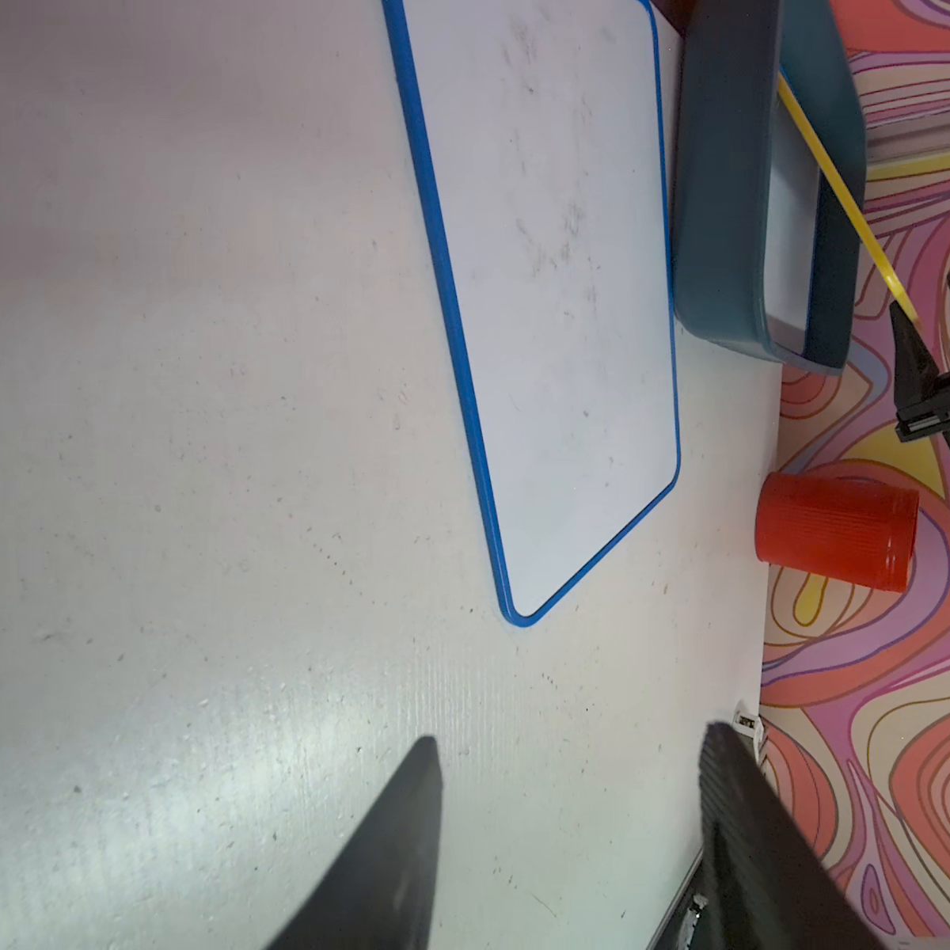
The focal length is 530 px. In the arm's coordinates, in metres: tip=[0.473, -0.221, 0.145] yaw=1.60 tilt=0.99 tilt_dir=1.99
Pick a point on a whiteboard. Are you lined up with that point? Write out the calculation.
Whiteboard: pixel (527, 81)
Spot straight below the gripper: (230, 603)
Offset right in the picture ≈ 0.144 m
Offset up in the picture ≈ 0.197 m
Picture right, in the arm's axes = (cos(yaw), sin(yaw)) = (cos(1.60), sin(1.60)) = (-0.029, 1.000)
Picture up, in the arm's axes = (-sin(yaw), cos(yaw)) = (-1.000, -0.029)
Move = offset right × picture right + offset up × picture up = 0.144 × (-0.029, 1.000) + 0.197 × (-1.000, -0.029) = (-0.201, 0.138) m
Goal = tip + move = (0.473, -0.221) + (-0.201, 0.138) = (0.272, -0.083) m
Distance to move = √((-0.201)² + 0.138²) = 0.244 m
Lined up (within 0.02 m)? 0.244 ≥ 0.02, so no
